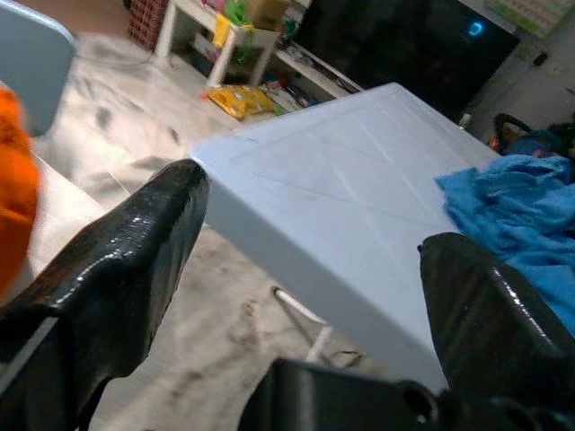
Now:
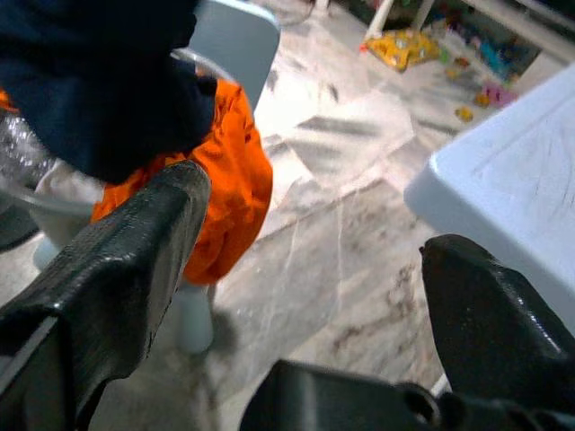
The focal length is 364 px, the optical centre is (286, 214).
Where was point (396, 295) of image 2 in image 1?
[239, 331]
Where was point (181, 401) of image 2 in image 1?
out of view
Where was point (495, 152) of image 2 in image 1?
[258, 147]
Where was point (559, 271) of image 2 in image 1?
[299, 240]
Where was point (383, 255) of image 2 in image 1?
[225, 291]
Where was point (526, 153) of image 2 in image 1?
[288, 151]
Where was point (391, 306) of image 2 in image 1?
[234, 342]
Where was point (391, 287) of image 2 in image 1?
[233, 323]
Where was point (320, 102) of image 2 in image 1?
[158, 143]
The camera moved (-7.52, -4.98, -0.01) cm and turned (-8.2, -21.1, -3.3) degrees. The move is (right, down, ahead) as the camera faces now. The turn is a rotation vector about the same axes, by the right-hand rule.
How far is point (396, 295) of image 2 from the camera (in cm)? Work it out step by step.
Match in image 1: (239, 331)
Lens distortion: small
Corrected for the turn = (239, 331) rotated by (8.2, 21.1, 3.3) degrees = (369, 278)
Shift in x = 369 − 396 = -27 px
Pixels from centre = 369 − 286 = 83 px
Depth = (focal length × move right − pixels from centre × move ahead) / shift = (364 × (-7.52) − 83 × (-0.01)) / (-27) = (-2737.28 − (-0.83)) / (-27) = -2736.45 / (-27) = 101.3 cm
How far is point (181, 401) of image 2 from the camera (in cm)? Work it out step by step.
Match in image 1: out of view, so can't triangulate
Depth ≈ 76.6 cm
